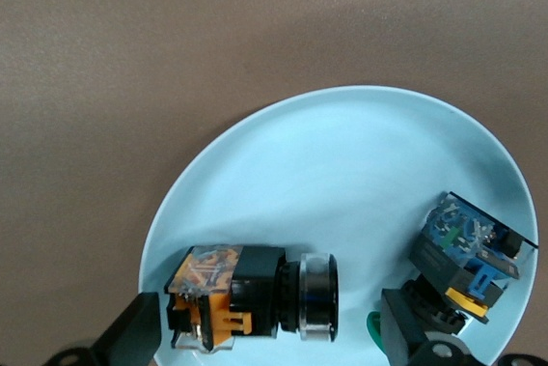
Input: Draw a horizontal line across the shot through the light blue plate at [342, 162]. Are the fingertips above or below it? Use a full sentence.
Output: In the shot, the fingertips are below the light blue plate at [342, 162].
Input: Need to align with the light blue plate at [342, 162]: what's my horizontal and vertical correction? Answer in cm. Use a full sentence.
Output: For a straight-on approach to the light blue plate at [342, 162], shift the end effector 3.2 cm right and 5.8 cm up.
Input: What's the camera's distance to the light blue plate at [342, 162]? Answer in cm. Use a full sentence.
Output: The range from the camera to the light blue plate at [342, 162] is 17.7 cm.
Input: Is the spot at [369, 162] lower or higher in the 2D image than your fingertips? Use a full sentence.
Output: The spot at [369, 162] is higher in the 2D image.
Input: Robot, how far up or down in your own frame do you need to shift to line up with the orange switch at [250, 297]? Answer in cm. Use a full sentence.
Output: The gripper's vertical error to the orange switch at [250, 297], expressed in its own frame, is 0.8 cm up.
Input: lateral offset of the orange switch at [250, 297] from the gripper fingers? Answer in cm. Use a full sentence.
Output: Taken left-right from the claw, the orange switch at [250, 297] is located 0.8 cm left.
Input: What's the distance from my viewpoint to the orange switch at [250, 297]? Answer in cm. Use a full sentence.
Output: In this image, the depth of the orange switch at [250, 297] is roughly 14.6 cm.
